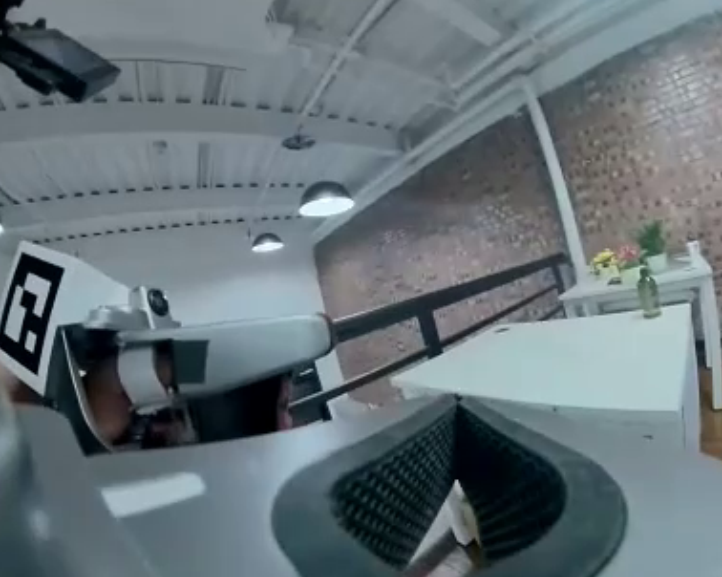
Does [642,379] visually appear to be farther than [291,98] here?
No

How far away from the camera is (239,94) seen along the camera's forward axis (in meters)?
2.19

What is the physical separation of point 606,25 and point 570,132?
88.3 cm

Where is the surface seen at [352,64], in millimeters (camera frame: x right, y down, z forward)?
(-170, -1595, 1799)

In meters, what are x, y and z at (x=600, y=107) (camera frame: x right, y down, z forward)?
(1.593, -1.287, 1.303)

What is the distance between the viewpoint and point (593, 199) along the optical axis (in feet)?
5.04

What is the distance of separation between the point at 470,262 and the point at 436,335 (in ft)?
5.64

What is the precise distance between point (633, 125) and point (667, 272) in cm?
115.2

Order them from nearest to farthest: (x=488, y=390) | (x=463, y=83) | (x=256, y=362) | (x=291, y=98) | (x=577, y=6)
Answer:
1. (x=256, y=362)
2. (x=488, y=390)
3. (x=577, y=6)
4. (x=463, y=83)
5. (x=291, y=98)

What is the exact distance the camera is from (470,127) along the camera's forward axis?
2305 millimetres

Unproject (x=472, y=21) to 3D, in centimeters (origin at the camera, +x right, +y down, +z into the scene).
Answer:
(56.9, -169.4, 129.2)

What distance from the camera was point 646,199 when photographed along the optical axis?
3.949ft

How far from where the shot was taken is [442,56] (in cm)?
185.1

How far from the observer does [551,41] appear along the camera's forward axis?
1.22m

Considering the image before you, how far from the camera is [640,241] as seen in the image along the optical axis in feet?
3.03

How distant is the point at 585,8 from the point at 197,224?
18.048 ft

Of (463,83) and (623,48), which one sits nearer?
(623,48)

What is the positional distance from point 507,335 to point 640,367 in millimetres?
591

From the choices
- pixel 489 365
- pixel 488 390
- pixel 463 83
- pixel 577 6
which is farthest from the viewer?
pixel 463 83

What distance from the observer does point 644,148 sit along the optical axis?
1126 millimetres

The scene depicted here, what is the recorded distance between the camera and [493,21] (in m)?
1.34

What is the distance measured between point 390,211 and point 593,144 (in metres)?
2.54
